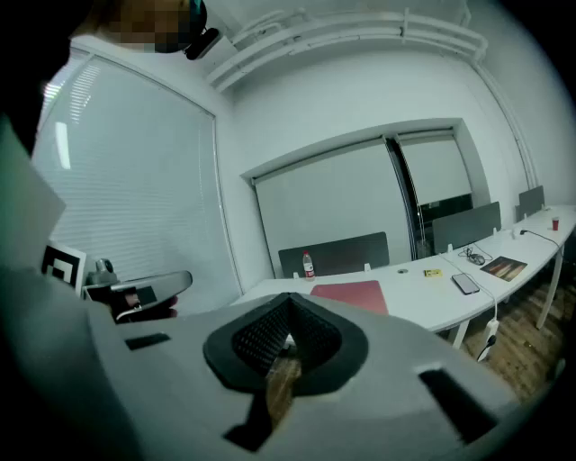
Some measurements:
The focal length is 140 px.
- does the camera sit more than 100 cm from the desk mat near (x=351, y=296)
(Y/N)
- N
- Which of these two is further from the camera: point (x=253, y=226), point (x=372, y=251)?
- Point (x=253, y=226) is further.
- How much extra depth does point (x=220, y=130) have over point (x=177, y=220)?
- Point (x=220, y=130) is 39.3 cm farther back.
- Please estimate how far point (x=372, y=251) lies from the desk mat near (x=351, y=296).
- Just about 37.3 cm.
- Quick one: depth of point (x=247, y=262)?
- Around 109.2 cm.
